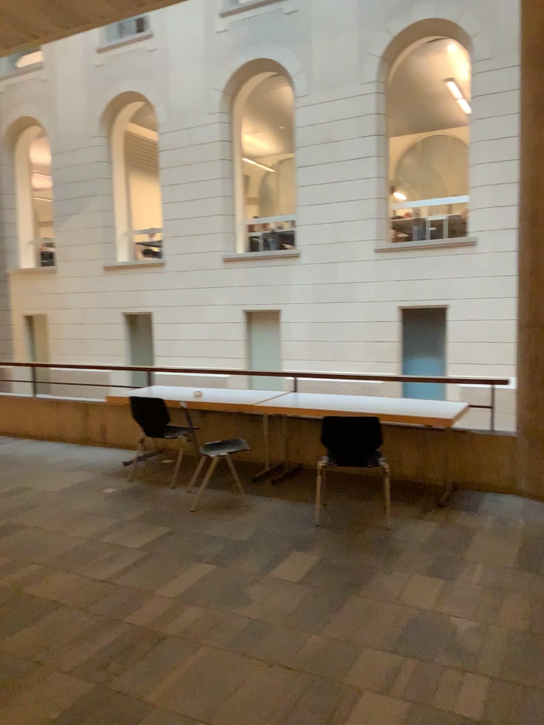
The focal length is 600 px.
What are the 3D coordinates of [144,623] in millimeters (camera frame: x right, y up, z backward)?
(-648, -1323, -3029)

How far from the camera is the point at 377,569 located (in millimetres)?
3594

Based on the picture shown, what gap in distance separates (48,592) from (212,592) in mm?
927

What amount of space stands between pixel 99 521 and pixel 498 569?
279cm

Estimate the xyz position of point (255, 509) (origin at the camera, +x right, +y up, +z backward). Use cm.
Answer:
(-14, -117, -472)

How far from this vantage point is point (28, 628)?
3.00 metres

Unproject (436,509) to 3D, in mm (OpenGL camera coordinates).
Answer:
(1244, -1139, -4586)

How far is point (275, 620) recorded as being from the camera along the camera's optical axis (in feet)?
9.97

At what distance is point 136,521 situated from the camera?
14.7ft

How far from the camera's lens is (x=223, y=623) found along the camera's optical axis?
3021 millimetres

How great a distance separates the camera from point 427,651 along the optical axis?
2736 millimetres

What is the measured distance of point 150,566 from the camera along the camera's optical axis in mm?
3695

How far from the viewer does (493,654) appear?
271cm

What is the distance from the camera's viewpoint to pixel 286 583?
344 cm
